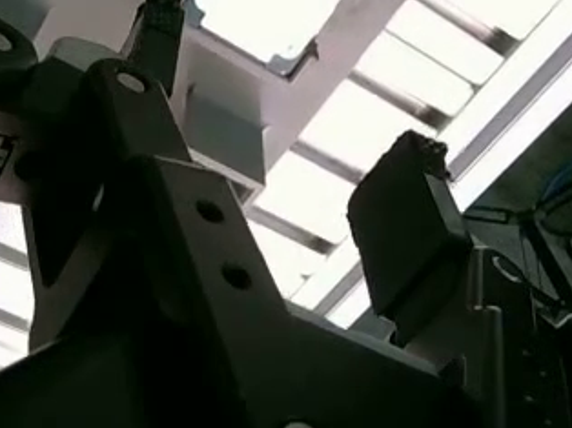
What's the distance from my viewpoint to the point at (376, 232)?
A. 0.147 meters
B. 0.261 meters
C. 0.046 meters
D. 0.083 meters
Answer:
A.
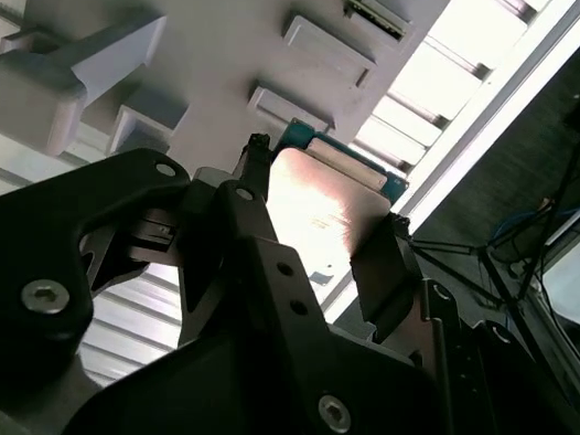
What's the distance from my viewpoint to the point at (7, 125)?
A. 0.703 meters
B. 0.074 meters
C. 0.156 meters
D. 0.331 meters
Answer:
C.
